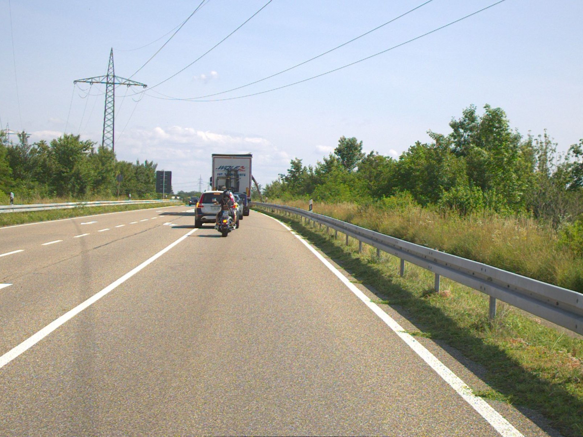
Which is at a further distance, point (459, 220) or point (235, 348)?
point (459, 220)

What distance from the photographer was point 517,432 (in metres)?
7.99

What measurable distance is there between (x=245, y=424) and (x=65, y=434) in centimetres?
120

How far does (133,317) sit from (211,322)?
1.03m

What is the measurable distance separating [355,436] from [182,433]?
3.57 ft

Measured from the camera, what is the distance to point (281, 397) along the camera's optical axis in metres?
9.27

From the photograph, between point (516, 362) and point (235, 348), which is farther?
point (235, 348)

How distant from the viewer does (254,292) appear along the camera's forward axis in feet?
60.9

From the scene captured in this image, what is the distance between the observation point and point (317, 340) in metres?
12.8

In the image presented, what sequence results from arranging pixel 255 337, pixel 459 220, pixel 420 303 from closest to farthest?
pixel 255 337, pixel 420 303, pixel 459 220

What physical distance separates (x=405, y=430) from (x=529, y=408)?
4.30 ft

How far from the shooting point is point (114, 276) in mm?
21406

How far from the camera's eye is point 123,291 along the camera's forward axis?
18.2 m

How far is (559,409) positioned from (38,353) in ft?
16.8

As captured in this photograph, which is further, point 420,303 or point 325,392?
point 420,303

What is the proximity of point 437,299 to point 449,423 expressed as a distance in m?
8.44

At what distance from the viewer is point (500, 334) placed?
41.8ft

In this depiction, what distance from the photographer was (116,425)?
8036mm

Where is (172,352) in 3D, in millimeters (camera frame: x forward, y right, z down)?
(11699, -1115, 1249)

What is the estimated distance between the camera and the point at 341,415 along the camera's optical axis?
8545 millimetres

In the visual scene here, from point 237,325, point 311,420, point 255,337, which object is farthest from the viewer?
point 237,325

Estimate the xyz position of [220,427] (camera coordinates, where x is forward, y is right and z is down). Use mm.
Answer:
(8007, -454, 1333)

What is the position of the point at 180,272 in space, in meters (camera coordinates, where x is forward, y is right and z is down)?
(22.79, -2.03, 0.98)
